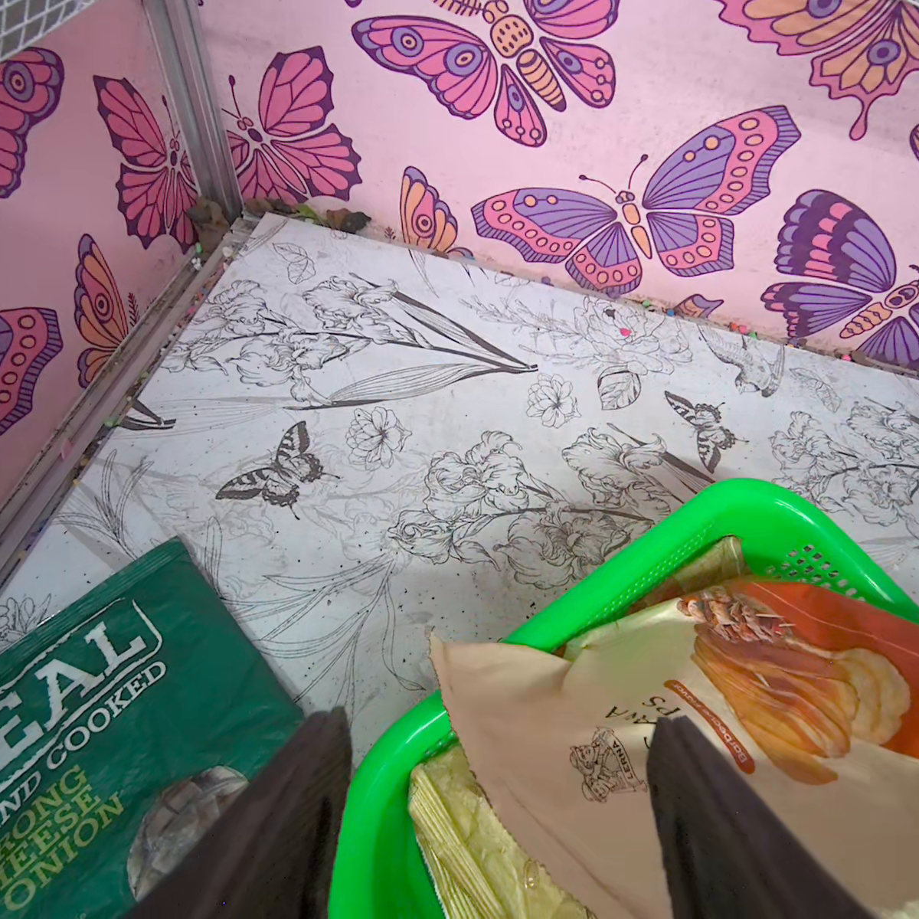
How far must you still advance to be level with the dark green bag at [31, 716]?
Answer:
14.0 cm.
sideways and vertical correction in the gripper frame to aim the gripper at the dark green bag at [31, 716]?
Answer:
Left by 27.5 cm; down by 17.7 cm.
